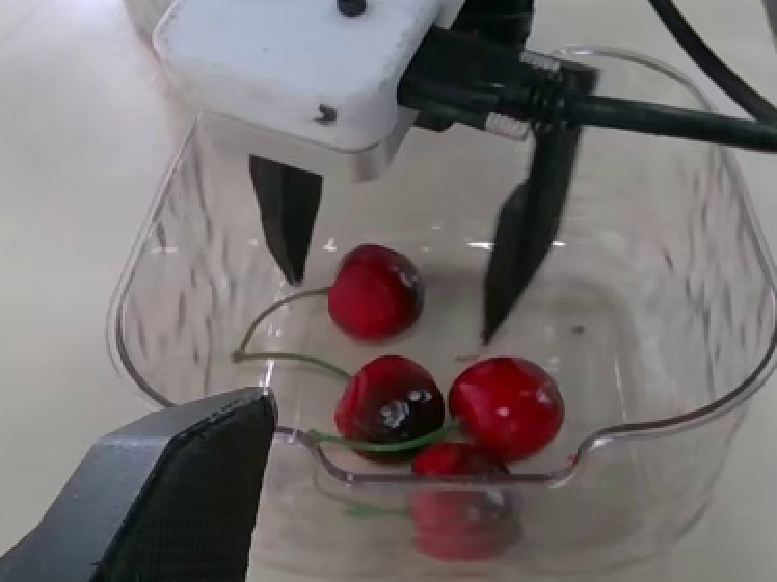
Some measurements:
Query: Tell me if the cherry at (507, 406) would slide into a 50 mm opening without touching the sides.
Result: Yes.
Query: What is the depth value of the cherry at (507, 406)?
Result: 225 mm.
